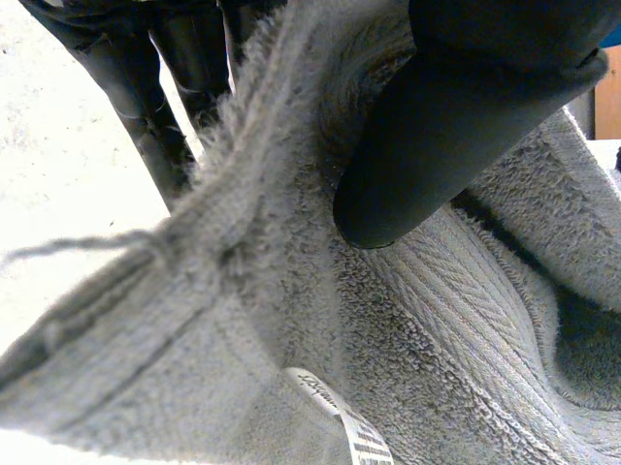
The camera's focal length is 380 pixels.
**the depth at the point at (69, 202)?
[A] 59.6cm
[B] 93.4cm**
[A] 59.6cm

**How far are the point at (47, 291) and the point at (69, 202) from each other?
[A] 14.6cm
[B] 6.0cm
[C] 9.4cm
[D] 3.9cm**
[A] 14.6cm

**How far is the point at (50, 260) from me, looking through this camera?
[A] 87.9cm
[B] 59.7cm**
[B] 59.7cm

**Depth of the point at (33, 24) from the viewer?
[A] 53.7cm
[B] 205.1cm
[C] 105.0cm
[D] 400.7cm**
[A] 53.7cm

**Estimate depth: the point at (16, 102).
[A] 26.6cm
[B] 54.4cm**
[B] 54.4cm

